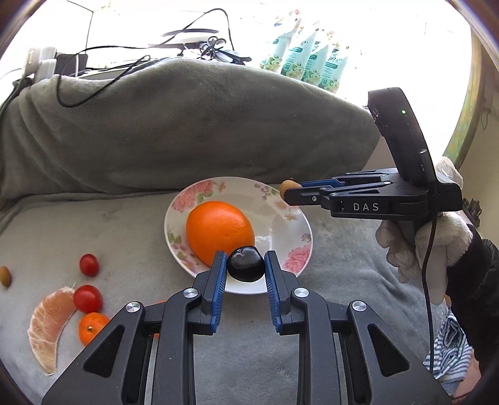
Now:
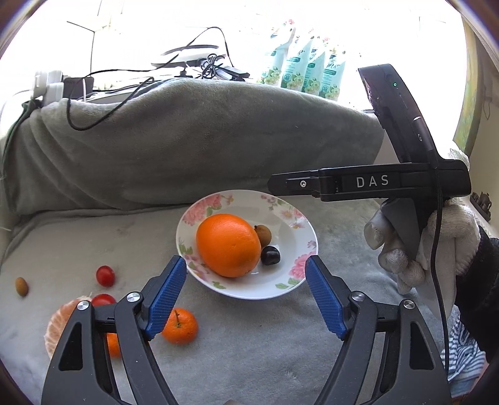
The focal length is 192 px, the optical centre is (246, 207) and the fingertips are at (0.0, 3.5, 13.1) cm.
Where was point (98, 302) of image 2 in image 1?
[82, 294]
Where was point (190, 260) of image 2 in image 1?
[179, 250]
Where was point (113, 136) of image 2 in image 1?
[102, 114]
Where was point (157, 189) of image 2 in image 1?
[146, 172]
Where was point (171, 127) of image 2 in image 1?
[165, 107]
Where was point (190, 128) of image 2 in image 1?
[185, 109]
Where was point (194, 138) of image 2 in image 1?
[189, 120]
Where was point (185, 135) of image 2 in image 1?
[179, 116]
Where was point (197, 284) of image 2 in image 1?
[185, 276]
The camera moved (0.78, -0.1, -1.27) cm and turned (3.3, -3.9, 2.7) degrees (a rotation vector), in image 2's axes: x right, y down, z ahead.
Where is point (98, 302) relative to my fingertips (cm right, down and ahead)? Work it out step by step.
Match in image 1: (82, 294)
Lens distortion: too large to triangulate
Depth ≈ 13.4 cm
Right of the camera ≈ -15.0 cm
Down from the camera ≈ 9.7 cm
From the fingertips = (right, down, depth) − fingertips = (-15.0, 9.7, 13.4) − (0.0, 3.5, 13.1) = (-15.0, 6.2, 0.3) cm
Would closing now pinch that exact spot? no
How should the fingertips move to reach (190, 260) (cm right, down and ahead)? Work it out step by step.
Match in image 1: (179, 250)
Lens distortion: small
Without the rotation = (179, 250) rotated by (-3.3, 3.9, -2.7) degrees = (195, 264)
Parallax in x = 195 − 190 = 5 px, too small to triangulate
Depth ≈ 19.6 cm
Right of the camera ≈ -6.0 cm
Down from the camera ≈ 5.8 cm
From the fingertips = (right, down, depth) − fingertips = (-6.0, 5.8, 19.6) − (0.0, 3.5, 13.1) = (-6.0, 2.3, 6.5) cm
Would closing now pinch that exact spot? no
